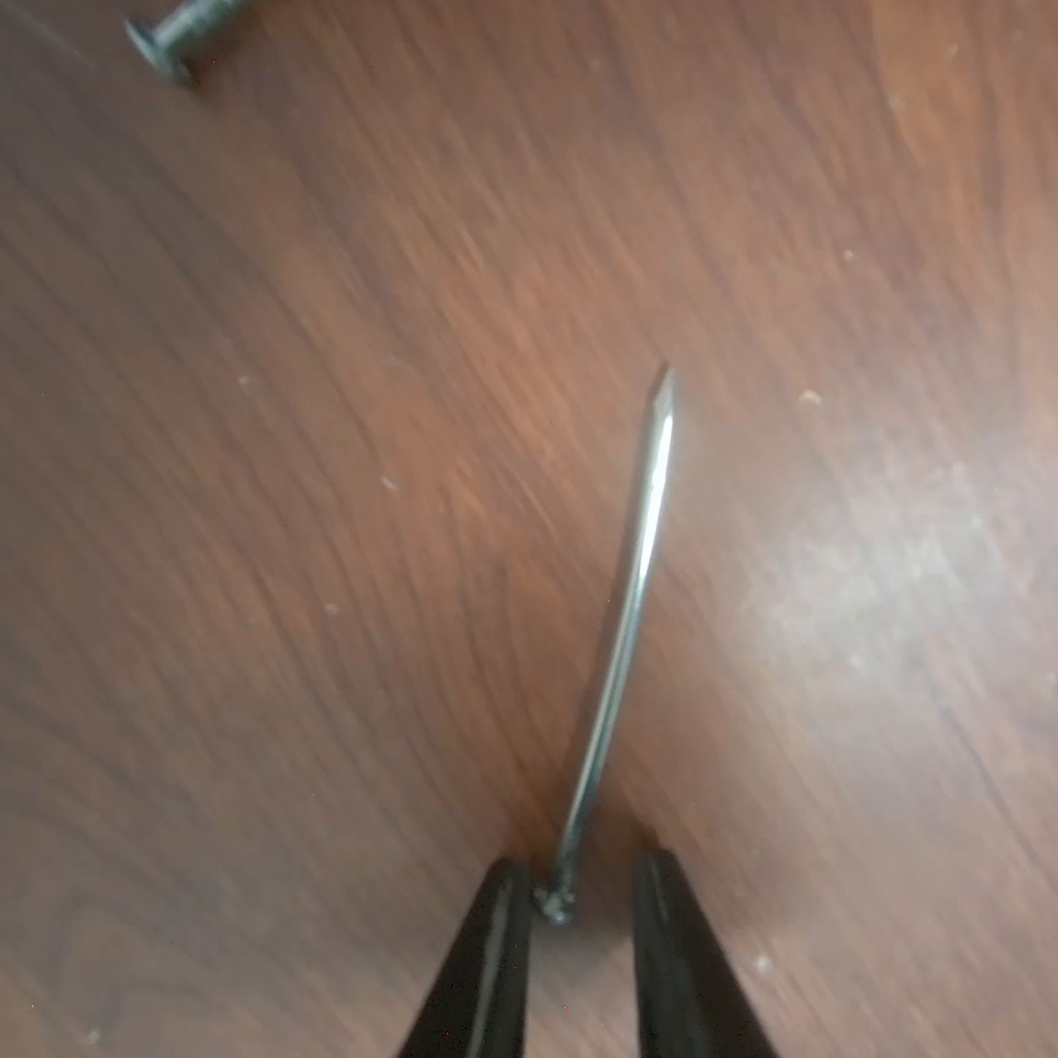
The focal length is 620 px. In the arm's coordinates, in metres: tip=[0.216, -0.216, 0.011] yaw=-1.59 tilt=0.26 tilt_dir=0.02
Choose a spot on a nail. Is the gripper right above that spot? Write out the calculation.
Nail: at (210, 6)
Going straight down, the gripper lands at: (589, 859)
Gap right in the picture ≈ -0.044 m
Gap up in the picture ≈ 0.108 m
Picture right, in the arm's axes = (cos(yaw), sin(yaw)) = (cos(-1.59), sin(-1.59)) = (-0.019, -1.000)
Picture up, in the arm's axes = (-sin(yaw), cos(yaw)) = (1.000, -0.019)
Move = gap right × picture right + gap up × picture up = -0.044 × (-0.019, -1.000) + 0.108 × (1.000, -0.019) = (0.109, 0.042) m
Target = tip + move = (0.216, -0.216) + (0.109, 0.042) = (0.325, -0.174) m
Length of the move = √(0.109² + 0.042²) = 0.117 m
Lined up (within 0.02 m)? 0.117 ≥ 0.02, so no
